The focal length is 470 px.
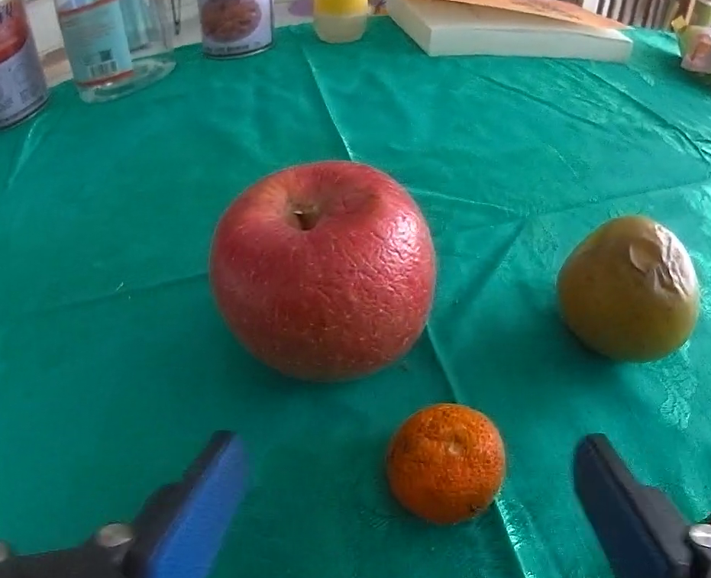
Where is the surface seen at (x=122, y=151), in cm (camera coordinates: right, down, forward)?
(-14.3, -8.4, 25.4)

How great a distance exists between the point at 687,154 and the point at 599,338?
0.211 m

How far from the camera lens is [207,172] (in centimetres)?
23.0

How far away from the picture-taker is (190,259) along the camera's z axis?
0.618 feet

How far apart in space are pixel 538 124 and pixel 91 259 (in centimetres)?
25.7

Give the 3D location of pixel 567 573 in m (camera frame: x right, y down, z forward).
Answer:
(0.057, 0.079, 0.104)

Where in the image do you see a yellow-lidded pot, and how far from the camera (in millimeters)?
(342, 10), 337 millimeters

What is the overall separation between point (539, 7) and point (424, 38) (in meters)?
0.149

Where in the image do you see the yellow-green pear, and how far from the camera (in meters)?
(628, 289), 0.122 meters

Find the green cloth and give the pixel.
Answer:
(109,279)

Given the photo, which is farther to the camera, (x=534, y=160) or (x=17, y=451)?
(x=534, y=160)

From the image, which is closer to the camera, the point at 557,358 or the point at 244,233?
the point at 244,233

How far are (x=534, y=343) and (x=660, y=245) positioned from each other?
5.6 centimetres

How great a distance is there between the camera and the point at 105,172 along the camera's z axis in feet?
0.787

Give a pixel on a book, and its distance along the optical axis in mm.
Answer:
(506, 31), 328 mm

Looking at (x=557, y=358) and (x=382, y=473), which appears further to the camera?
(x=557, y=358)

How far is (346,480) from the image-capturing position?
5.01 inches

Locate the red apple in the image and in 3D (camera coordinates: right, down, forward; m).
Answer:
(323, 272), at (-0.007, -0.004, 0.109)

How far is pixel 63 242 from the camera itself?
20.2 cm

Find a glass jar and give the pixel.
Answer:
(109, 24)

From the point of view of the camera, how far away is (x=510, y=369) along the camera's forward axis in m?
0.150

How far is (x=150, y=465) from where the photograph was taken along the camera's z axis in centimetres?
13.0

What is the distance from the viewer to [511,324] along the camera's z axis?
0.161 m
